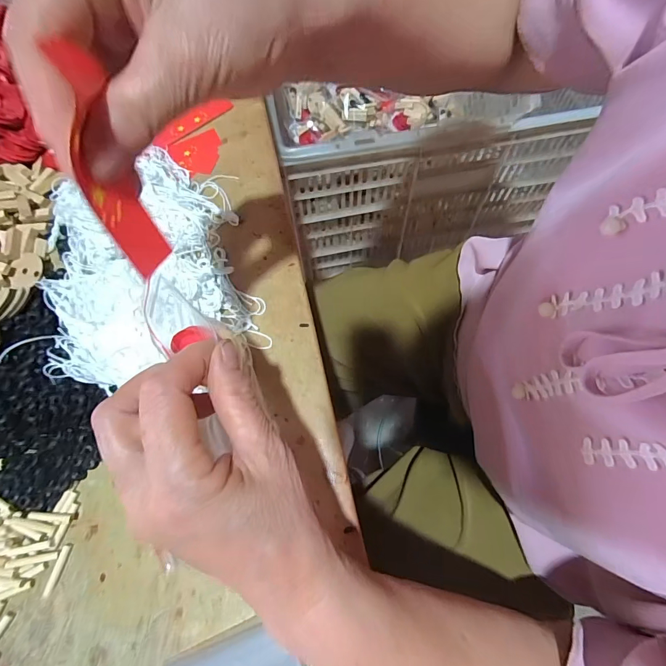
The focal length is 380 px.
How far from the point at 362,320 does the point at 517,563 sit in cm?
27.8

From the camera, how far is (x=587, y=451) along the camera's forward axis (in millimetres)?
234

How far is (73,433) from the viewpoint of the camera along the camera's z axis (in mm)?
292

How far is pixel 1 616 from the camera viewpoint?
0.828 feet

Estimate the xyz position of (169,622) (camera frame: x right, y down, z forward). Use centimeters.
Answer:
(-10.7, 18.9, 25.1)

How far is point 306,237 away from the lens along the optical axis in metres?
0.681

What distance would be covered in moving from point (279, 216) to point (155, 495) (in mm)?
270

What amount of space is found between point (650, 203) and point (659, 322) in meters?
0.064

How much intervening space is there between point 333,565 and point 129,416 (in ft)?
0.380

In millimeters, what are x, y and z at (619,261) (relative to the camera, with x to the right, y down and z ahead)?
(164, -41, 220)

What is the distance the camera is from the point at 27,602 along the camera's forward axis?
0.256m

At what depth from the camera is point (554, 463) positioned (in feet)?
0.859

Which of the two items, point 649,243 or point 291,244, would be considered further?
point 291,244

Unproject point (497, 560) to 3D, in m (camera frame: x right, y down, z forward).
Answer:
(0.152, 0.210, 0.356)

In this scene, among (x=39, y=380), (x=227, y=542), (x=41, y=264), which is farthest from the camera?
(x=41, y=264)

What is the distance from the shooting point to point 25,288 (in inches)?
13.13

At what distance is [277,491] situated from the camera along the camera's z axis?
0.171 metres

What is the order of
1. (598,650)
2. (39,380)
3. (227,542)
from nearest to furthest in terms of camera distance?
(227,542) → (598,650) → (39,380)

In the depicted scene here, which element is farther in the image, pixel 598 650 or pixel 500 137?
pixel 500 137

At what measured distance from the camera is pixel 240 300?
33.1 centimetres

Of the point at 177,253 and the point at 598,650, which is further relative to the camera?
the point at 177,253

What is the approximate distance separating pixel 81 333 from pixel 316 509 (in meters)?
0.222
